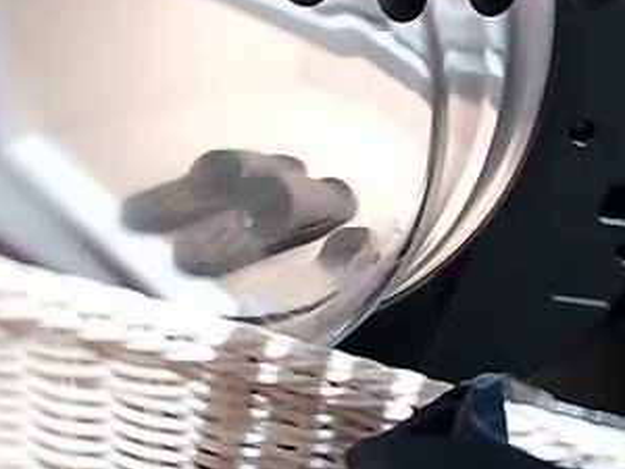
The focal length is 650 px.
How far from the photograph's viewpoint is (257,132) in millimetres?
238

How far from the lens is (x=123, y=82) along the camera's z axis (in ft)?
0.765

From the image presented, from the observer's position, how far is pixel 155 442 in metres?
0.215

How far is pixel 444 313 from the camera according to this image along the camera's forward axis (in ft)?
0.913

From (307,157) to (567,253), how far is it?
119mm

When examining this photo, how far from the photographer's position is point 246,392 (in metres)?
0.202

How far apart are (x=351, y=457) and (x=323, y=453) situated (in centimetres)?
6.2

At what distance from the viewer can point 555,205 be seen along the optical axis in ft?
0.838

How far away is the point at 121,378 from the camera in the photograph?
207mm

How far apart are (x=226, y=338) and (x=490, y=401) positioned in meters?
0.082

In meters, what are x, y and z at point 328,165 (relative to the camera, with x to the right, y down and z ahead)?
(0.006, -0.026, 0.242)

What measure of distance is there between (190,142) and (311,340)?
3.49 inches

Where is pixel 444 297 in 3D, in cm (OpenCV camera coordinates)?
(5.7, 2.7, 27.6)

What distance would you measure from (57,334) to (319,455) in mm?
85

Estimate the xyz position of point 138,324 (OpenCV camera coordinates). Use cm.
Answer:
(-4.9, 2.5, 20.0)

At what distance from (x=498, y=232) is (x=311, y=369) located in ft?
0.353

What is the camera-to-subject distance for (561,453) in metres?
0.163

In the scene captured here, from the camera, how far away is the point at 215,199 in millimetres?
246
